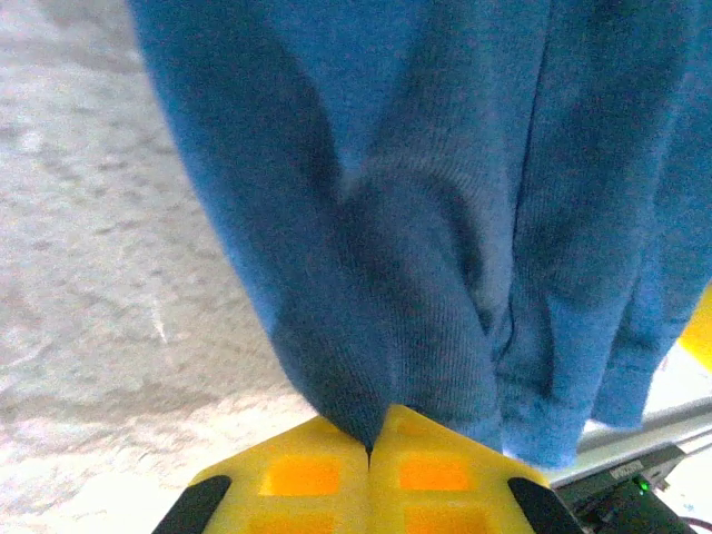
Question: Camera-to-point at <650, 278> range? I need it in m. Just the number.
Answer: 0.140

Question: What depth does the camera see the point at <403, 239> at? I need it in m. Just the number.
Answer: 0.089

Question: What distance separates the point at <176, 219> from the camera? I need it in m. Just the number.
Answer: 0.070

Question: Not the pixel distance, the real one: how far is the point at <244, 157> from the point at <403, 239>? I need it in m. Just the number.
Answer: 0.036

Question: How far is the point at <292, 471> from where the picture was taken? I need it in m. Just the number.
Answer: 0.071

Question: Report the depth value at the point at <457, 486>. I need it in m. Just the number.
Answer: 0.070

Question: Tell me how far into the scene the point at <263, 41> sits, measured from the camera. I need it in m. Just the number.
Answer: 0.063

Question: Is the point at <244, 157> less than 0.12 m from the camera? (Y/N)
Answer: Y

